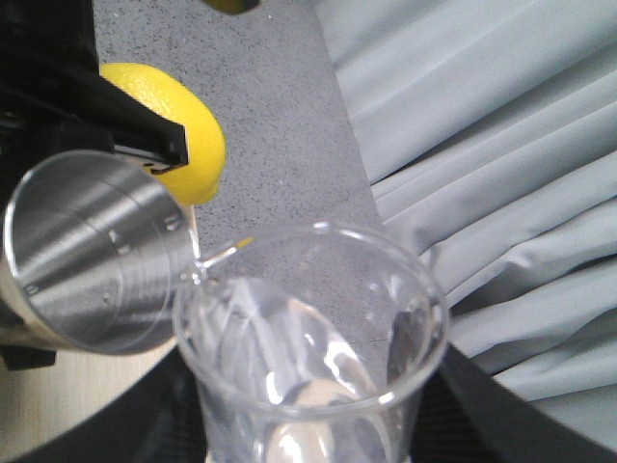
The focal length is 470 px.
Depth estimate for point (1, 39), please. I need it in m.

0.127 metres

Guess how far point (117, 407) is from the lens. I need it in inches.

3.0 inches

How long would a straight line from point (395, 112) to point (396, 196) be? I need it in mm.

112 millimetres

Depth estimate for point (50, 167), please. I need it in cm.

9.8 centimetres

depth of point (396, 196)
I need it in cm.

59.1 centimetres

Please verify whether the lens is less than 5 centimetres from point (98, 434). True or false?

false

